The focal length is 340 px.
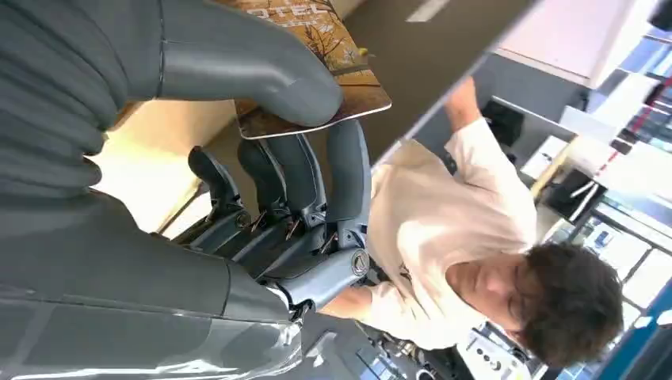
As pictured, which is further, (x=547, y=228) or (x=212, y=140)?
(x=547, y=228)

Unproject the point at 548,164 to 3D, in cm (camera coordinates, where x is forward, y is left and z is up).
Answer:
(264.4, -164.8, 22.5)

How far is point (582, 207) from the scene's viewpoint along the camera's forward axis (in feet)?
9.288

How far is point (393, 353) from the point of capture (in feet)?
6.139

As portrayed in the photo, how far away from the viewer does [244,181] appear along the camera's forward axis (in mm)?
309

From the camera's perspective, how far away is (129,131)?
0.352 meters

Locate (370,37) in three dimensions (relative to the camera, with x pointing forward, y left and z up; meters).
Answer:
(0.372, -0.037, 0.170)

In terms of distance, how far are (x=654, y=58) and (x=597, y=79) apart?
629.8 centimetres

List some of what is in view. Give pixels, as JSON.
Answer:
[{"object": "card", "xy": [333, 76]}]

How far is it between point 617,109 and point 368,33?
6.267 m

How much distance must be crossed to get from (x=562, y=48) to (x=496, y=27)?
1.370 ft

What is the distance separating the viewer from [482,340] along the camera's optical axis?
1.792m

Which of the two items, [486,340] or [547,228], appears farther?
[547,228]

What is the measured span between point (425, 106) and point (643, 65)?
6.763 metres

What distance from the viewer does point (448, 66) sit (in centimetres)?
26.7

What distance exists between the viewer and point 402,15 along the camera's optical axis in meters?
0.363

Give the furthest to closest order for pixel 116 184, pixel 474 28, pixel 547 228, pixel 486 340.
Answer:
pixel 547 228
pixel 486 340
pixel 116 184
pixel 474 28

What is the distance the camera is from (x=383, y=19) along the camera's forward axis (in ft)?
1.257
